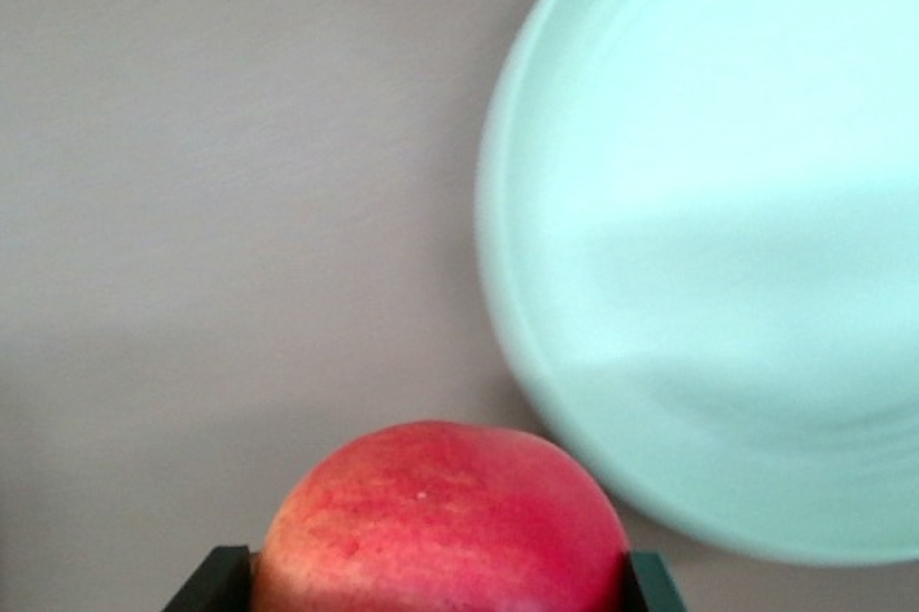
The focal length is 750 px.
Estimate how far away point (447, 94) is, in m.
0.25
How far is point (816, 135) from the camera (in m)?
0.24
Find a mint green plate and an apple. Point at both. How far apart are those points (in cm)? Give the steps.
Mint green plate: pixel (791, 171), depth ≈ 24.1 cm
Apple: pixel (434, 609), depth ≈ 12.9 cm
Offset in the image plane ≈ 14.4 cm
Depth offset = 24.1 − 12.9 = 11.2 cm
Straight-line distance = √(offset in the image plane² + depth offset²) = √(14.4² + 11.2²) = 18.2 cm
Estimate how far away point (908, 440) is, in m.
0.25
